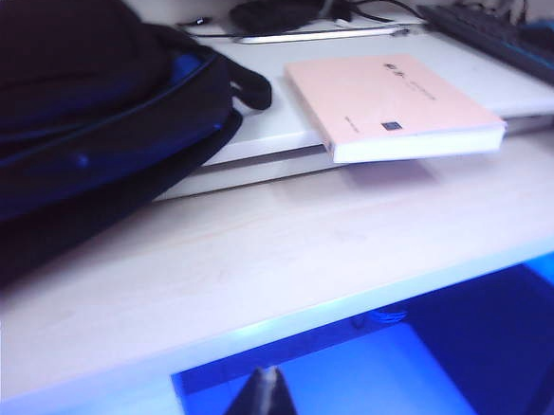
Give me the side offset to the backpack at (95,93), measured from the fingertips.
13.2 centimeters left.

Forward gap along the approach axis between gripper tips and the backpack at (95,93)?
21.3 centimeters or so.

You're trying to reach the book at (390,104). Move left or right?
For the book at (390,104), it's right.

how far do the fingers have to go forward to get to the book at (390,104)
Something like 33.8 centimeters.

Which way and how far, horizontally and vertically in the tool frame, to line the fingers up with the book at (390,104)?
Move 8.0 centimeters right and 3.2 centimeters down.

